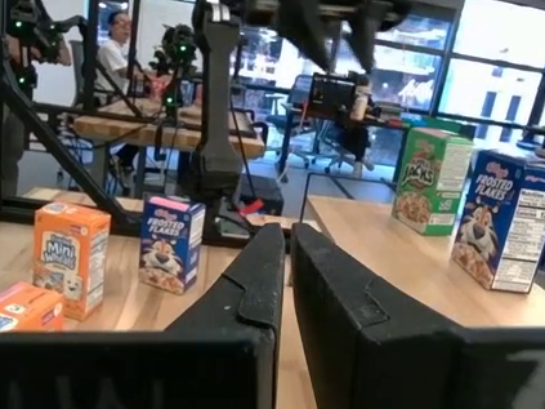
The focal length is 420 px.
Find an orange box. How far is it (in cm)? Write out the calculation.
Location: (70, 223)
Opposite edges: (64, 302), (74, 206)
Span in the image = √((74 − 64)² + (302 − 206)²) = 97 px
Physical span ≈ 11.4 cm
Depth = focal length × physical span ÷ span in the image = 420 × 11.4 ÷ 97 = 49.4 cm
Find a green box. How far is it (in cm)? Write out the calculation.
Location: (433, 165)
Opposite edges: (417, 230), (443, 131)
Span in the image = √((443 − 417)² + (230 − 131)²) = 102 px
Physical span ≈ 12.5 cm
Depth = focal length × physical span ÷ span in the image = 420 × 12.5 ÷ 102 = 51.5 cm
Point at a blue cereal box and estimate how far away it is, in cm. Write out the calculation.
Location: (517, 185)
Opposite edges: (490, 288), (524, 159)
Span in the image = √((524 − 490)² + (288 − 159)²) = 133 px
Physical span ≈ 12.1 cm
Depth = focal length × physical span ÷ span in the image = 420 × 12.1 ÷ 133 = 38.2 cm
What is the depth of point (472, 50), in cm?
466.6
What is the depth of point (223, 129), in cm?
70.9
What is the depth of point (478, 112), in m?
4.815
